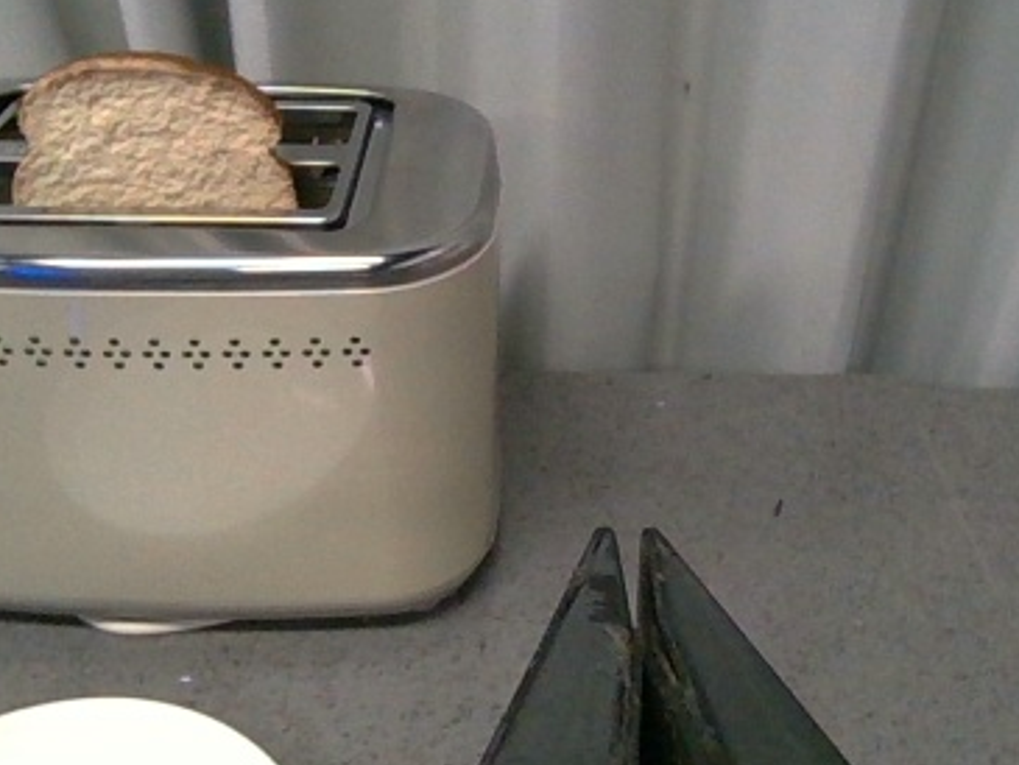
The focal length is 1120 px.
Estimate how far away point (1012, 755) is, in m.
0.413
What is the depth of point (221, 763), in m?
0.390
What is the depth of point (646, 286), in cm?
64.5
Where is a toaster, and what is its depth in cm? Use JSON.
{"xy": [129, 422], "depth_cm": 39.1}
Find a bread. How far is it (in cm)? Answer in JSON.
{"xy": [135, 129], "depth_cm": 39.6}
